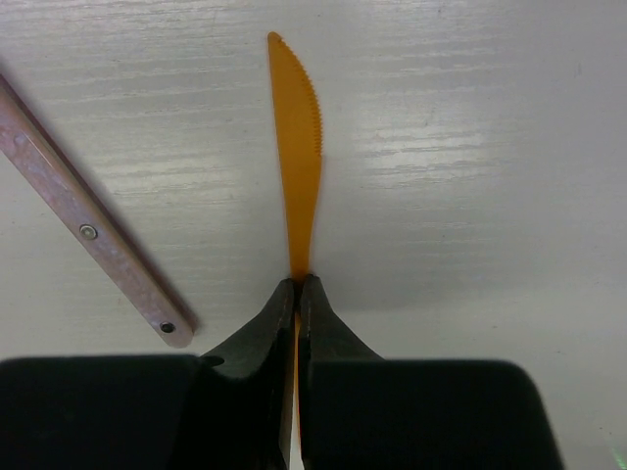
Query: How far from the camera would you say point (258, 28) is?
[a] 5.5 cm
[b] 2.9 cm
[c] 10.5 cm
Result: [c] 10.5 cm
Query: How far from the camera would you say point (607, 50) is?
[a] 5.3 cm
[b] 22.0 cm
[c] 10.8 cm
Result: [c] 10.8 cm
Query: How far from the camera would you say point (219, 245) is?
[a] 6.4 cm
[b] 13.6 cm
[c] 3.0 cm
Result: [b] 13.6 cm
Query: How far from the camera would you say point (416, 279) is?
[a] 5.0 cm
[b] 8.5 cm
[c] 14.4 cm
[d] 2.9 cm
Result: [c] 14.4 cm
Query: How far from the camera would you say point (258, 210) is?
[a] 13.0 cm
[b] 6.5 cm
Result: [a] 13.0 cm
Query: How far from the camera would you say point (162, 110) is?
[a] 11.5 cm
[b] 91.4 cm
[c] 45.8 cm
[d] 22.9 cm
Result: [a] 11.5 cm
